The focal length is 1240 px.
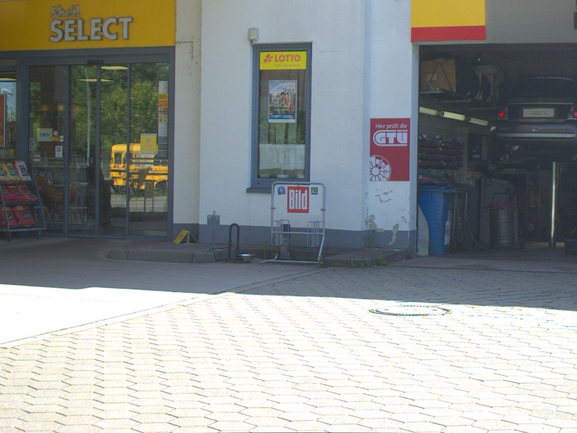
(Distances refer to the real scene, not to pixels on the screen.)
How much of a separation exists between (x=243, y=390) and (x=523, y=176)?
1705cm

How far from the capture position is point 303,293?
40.1 feet

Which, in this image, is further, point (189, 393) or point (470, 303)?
point (470, 303)

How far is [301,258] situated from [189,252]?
5.30ft

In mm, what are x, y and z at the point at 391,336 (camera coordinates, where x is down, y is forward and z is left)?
(915, 9445, -784)

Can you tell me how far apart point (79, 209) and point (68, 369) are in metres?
15.1

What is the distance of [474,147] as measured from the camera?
22.3 meters

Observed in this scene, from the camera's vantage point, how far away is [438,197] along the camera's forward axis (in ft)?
60.6

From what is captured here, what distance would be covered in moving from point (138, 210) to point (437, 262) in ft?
32.1

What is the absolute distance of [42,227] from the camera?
20.2 meters

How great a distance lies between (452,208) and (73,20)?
673 centimetres

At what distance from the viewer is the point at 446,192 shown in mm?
18445

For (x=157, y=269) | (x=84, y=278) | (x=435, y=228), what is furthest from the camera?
(x=435, y=228)

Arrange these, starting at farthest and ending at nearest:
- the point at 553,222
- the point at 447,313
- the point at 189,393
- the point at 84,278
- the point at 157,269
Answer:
the point at 553,222 > the point at 157,269 > the point at 84,278 > the point at 447,313 > the point at 189,393

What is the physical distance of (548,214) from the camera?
24.8m

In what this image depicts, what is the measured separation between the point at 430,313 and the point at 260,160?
26.8 ft

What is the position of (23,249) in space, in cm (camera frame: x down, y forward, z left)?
(45, 1704, 365)

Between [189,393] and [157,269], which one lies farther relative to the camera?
[157,269]

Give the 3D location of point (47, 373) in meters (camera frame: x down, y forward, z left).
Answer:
(0.97, 7.73, 1.51)

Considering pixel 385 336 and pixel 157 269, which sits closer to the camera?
pixel 385 336

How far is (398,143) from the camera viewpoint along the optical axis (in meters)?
17.9

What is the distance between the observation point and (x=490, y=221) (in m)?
23.2

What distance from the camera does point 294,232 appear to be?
57.3 ft
